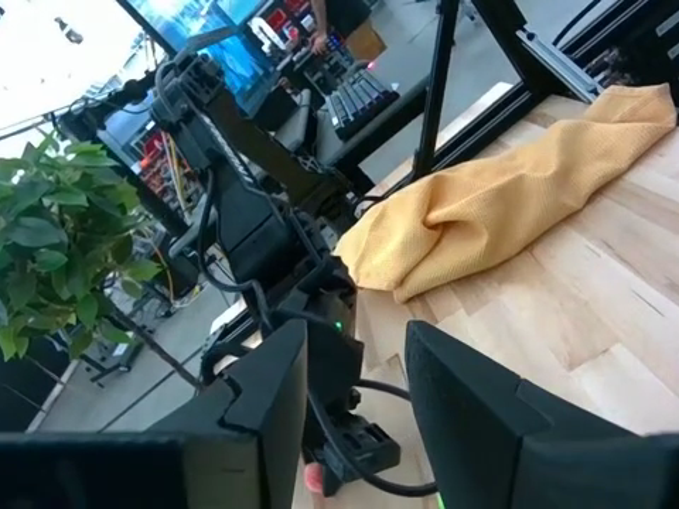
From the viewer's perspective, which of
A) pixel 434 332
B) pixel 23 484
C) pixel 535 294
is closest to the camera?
pixel 23 484

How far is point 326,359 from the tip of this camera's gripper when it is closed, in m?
0.228

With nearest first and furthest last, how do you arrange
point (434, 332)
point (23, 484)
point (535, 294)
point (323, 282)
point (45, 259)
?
point (23, 484)
point (434, 332)
point (45, 259)
point (323, 282)
point (535, 294)

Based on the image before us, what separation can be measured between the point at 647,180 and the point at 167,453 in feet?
2.079

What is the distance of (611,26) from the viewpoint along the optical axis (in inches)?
28.05

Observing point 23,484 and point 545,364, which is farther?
point 545,364

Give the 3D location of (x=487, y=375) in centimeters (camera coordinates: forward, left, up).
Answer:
(7.6, -2.4, -2.0)

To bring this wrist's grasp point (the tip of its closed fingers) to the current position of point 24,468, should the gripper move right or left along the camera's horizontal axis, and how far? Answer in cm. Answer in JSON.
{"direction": "left", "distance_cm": 2.9}

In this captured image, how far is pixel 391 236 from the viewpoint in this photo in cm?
68.4

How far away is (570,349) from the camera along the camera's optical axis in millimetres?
449

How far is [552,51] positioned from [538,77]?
55 millimetres

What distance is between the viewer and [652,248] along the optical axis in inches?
18.70

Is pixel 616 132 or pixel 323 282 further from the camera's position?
pixel 616 132

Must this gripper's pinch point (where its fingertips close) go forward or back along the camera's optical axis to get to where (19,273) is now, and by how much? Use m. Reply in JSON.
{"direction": "forward", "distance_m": 0.081}

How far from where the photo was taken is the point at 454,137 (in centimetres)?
80.9

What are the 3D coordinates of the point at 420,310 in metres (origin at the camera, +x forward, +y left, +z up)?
(0.633, -0.110, -0.076)

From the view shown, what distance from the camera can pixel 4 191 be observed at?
18.9 centimetres

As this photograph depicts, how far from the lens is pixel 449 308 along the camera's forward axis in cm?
59.7

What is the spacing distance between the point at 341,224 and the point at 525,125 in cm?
34.2

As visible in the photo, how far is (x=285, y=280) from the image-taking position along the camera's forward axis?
39.0cm

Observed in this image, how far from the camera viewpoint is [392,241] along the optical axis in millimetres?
676

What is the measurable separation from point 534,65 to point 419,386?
2.569 ft

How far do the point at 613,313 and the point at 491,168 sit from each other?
265mm

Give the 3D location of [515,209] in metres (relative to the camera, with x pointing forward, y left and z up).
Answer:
(0.579, -0.217, 0.055)

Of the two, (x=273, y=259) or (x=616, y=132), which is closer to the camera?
(x=273, y=259)

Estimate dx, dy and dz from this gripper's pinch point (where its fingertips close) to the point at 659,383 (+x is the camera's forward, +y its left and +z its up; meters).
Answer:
(0.269, -0.253, -0.084)

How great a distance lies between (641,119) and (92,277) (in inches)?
24.48
